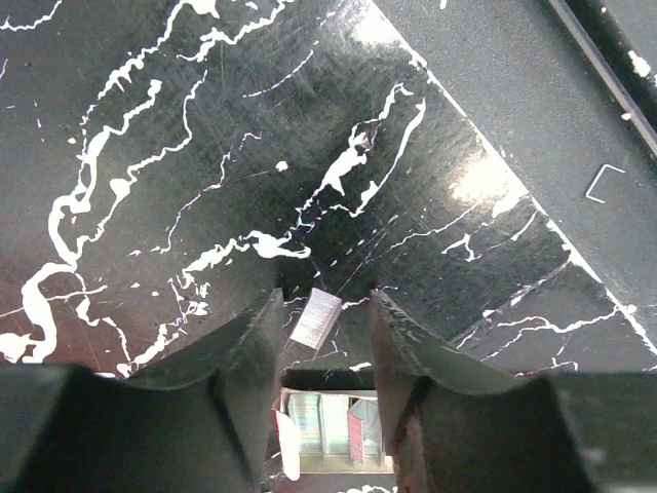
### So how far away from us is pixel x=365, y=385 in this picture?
16.8 centimetres

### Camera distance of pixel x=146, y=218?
14.7 centimetres

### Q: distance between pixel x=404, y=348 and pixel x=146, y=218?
10.7 centimetres

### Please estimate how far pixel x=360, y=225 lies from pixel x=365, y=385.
7.1 centimetres

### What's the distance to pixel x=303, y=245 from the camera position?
14.6 centimetres

